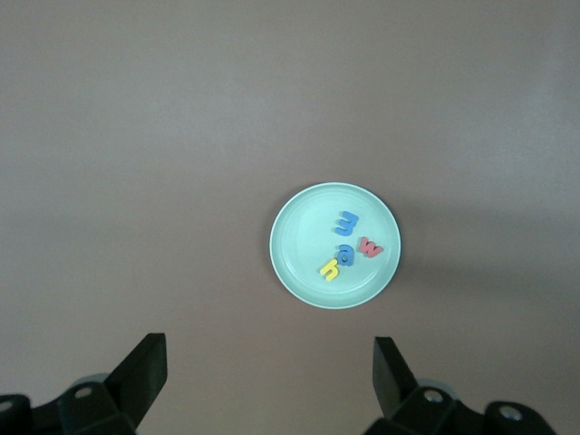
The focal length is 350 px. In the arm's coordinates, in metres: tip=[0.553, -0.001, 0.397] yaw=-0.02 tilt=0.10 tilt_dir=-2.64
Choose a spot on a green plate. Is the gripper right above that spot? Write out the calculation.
Green plate: pixel (304, 240)
Going straight down, the gripper lands at: (307, 226)
Error right in the image ≈ -0.005 m
Error up in the image ≈ -0.024 m
Image right, in the arm's axes = (cos(yaw), sin(yaw)) = (cos(-0.02), sin(-0.02)) = (1.000, -0.020)
Image up, in the arm's axes = (-sin(yaw), cos(yaw)) = (0.020, 1.000)
Move = error right × image right + error up × image up = -0.005 × (1.000, -0.020) + (-0.024) × (0.020, 1.000) = (-0.005, -0.024) m
New position = tip + move = (0.553, -0.001) + (-0.005, -0.024) = (0.548, -0.025) m
Length of the move = √((-0.005)² + (-0.024)²) = 0.025 m
Lined up (within 0.02 m)? 0.025 ≥ 0.02, so no
